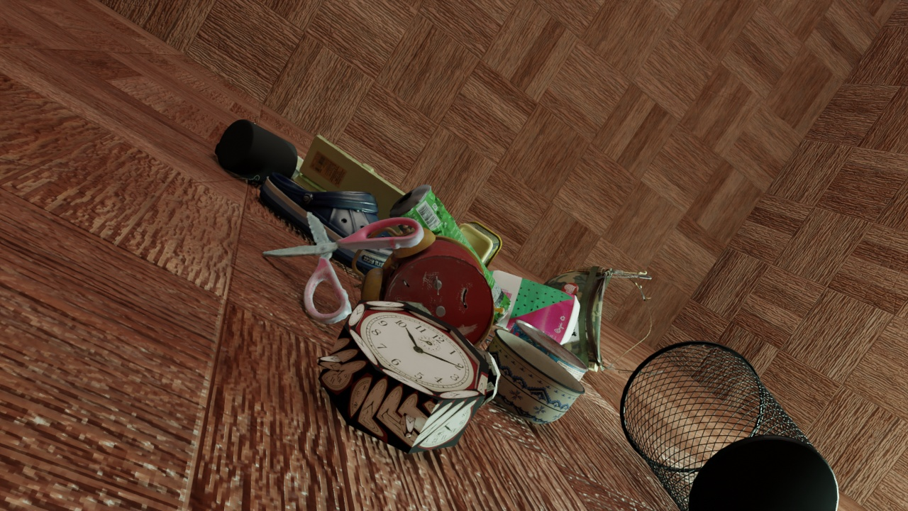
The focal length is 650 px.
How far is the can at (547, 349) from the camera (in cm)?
98.2
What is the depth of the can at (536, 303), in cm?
108.2
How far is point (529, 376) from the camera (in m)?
0.67
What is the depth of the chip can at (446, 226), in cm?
93.4
